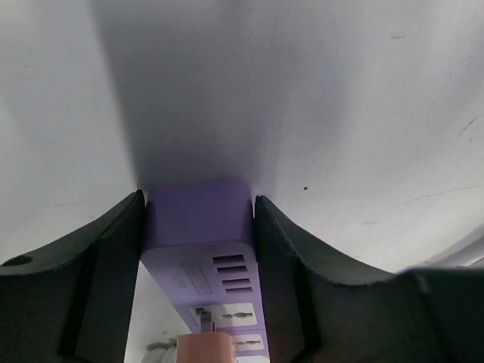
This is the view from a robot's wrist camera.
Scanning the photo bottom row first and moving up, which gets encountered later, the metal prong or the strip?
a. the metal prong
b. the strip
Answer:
b
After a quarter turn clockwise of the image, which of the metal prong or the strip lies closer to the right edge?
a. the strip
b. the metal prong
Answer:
a
